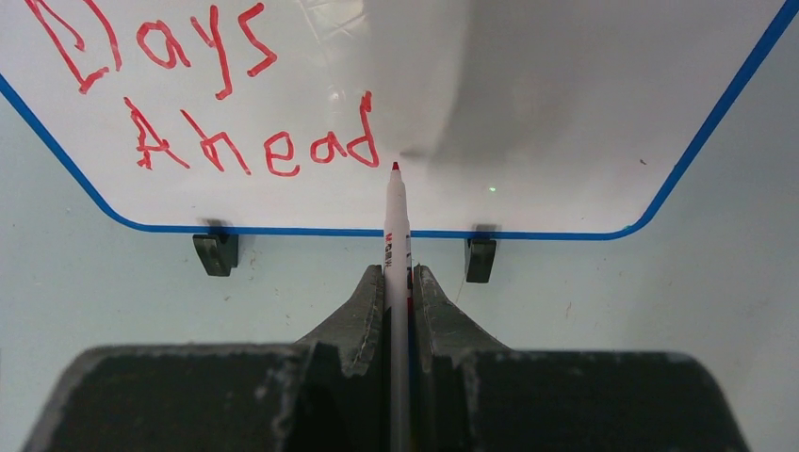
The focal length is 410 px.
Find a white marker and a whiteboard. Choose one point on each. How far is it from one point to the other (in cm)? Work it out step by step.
White marker: pixel (397, 226), depth ≈ 14.5 cm
Whiteboard: pixel (565, 113), depth ≈ 16.2 cm
Difference across the image ≈ 8.1 cm
Depth difference = 16.2 - 14.5 = 1.7 cm
Straight-line distance = sqrt(difference across the image^2 + depth difference^2) = sqrt(8.1^2 + 1.7^2) = 8.3 cm
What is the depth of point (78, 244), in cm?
25.2
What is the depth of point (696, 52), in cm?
14.1
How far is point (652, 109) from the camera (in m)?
0.159
